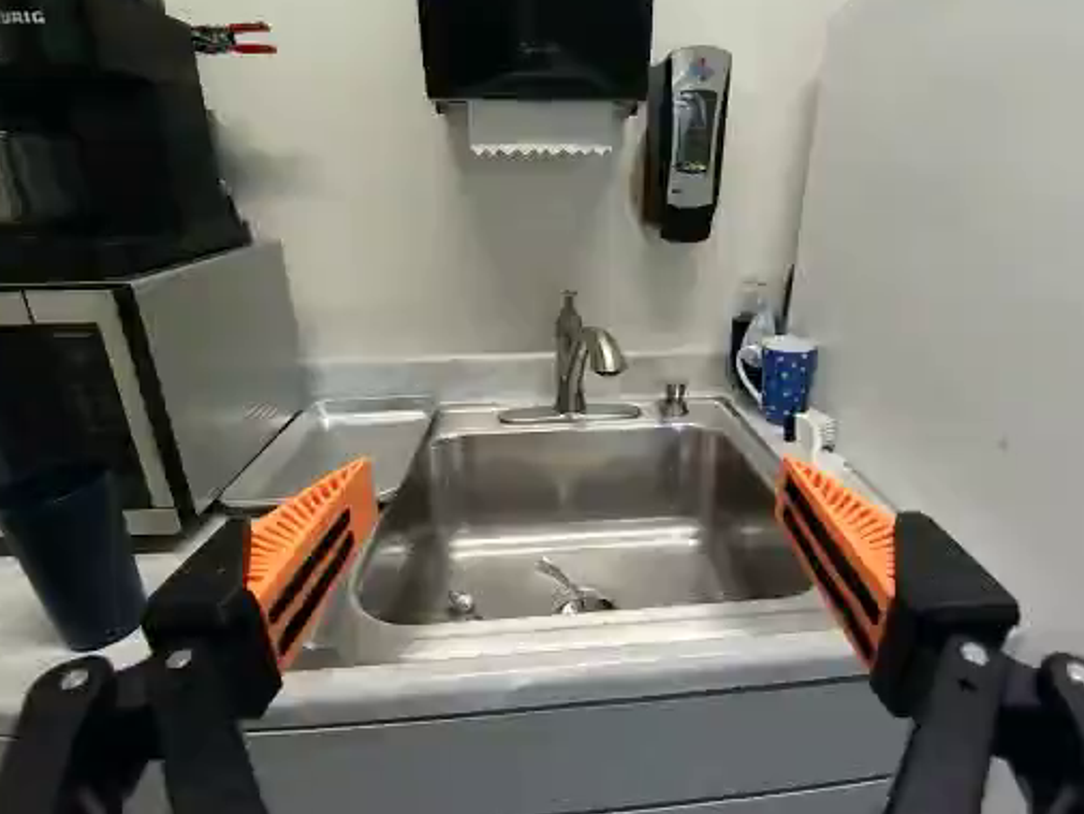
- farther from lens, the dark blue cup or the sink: the sink
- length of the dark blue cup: 6.7 in
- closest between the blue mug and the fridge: the fridge
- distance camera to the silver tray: 32.8 in
